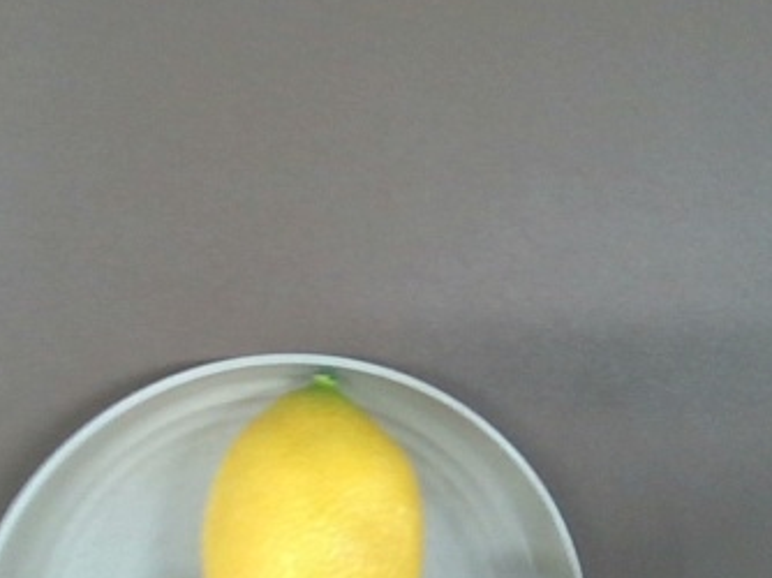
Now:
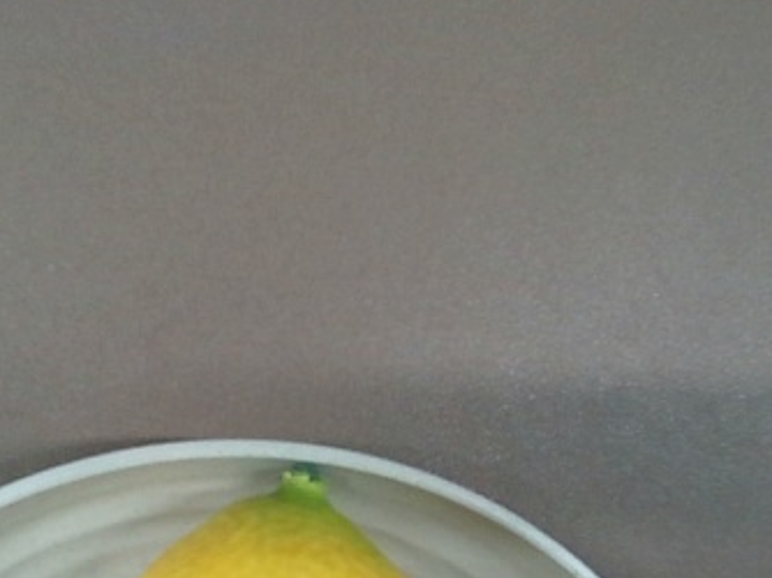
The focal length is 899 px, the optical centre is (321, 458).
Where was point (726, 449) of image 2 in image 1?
[595, 358]
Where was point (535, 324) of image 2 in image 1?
[467, 280]
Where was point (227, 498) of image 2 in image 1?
[278, 391]
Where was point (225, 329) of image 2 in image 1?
[269, 289]
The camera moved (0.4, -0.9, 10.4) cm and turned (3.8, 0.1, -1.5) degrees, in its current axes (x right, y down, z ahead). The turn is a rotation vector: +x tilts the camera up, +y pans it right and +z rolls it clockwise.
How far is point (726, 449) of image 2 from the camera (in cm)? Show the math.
Same point in image 1: (595, 358)
Lens distortion: small
Without the rotation = (595, 358) rotated by (-3.8, -0.1, 1.5) degrees = (594, 425)
Shift in x = 594 − 726 = -132 px
Pixels from centre = 594 − 321 = 273 px
Depth = (focal length × move right − pixels from centre × move ahead) / shift = (899 × 0.4 − 273 × 10.4) / (-132) = (359.6 − 2839.2) / (-132) = -2479.6 / (-132) = 18.8 cm
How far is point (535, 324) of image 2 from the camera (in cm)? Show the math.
Same point in image 1: (467, 280)
Lens distortion: small
Without the rotation = (467, 280) rotated by (-3.8, -0.1, 1.5) degrees = (468, 345)
Shift in x = 468 − 535 = -67 px
Pixels from centre = 468 − 321 = 147 px
Depth = (focal length × move right − pixels from centre × move ahead) / shift = (899 × 0.4 − 147 × 10.4) / (-67) = (359.6 − 1528.8) / (-67) = -1169.2 / (-67) = 17.5 cm
